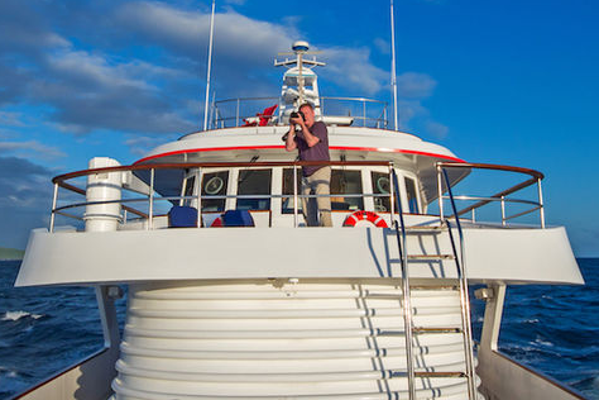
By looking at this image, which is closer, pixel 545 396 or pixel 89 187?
pixel 89 187

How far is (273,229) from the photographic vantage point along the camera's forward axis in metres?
5.07

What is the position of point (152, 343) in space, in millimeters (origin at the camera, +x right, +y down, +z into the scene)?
(-1335, 1292, 5547)

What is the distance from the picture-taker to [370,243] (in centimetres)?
508

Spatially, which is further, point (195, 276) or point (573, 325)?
point (573, 325)

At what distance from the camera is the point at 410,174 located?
26.1 ft

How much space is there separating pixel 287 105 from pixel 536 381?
521cm

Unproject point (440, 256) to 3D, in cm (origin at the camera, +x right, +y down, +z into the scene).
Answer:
(115, 46, 504)

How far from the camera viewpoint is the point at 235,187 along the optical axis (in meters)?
7.50

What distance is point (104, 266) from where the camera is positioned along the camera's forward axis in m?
5.20

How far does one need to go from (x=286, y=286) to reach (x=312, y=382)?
83 cm

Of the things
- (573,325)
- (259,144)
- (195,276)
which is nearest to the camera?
(195,276)

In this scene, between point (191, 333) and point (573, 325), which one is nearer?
point (191, 333)

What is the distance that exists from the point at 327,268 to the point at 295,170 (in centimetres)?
103

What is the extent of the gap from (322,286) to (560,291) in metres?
48.9

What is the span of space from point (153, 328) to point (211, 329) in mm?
603

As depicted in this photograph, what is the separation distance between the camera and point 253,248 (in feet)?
16.5

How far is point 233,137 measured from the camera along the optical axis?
288 inches

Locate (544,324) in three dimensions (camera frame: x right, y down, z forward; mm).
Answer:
(10878, 5524, 27811)

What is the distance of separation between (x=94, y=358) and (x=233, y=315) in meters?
4.94

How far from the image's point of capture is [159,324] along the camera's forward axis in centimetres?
553

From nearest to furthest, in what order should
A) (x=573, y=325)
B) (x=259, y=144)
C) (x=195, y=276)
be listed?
(x=195, y=276), (x=259, y=144), (x=573, y=325)

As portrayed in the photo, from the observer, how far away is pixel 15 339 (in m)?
24.7
